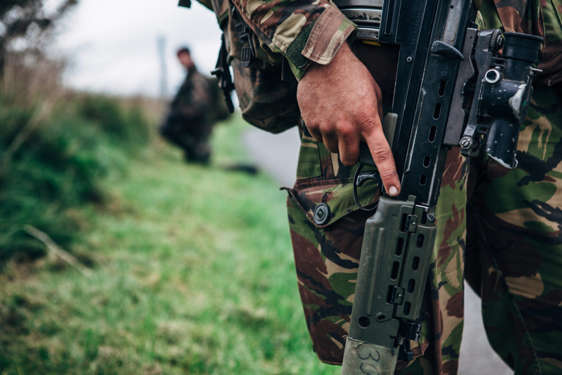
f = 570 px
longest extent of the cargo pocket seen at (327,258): 26 cm
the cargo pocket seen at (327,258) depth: 81 cm
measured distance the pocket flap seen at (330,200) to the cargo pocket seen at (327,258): 9 cm
